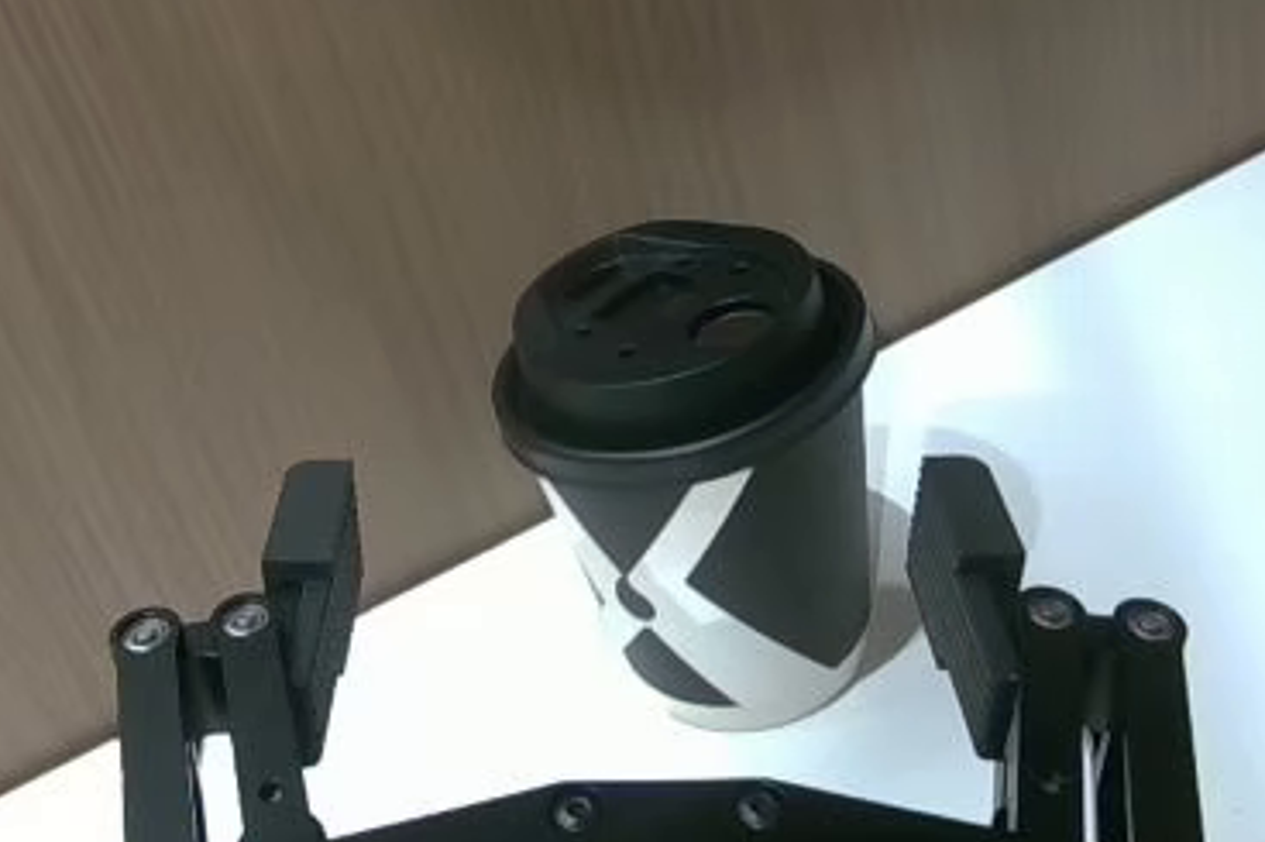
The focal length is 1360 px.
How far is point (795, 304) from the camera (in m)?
0.294
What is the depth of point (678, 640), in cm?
31.7
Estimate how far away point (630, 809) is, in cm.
12.4
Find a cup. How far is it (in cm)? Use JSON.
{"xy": [678, 376], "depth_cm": 28.5}
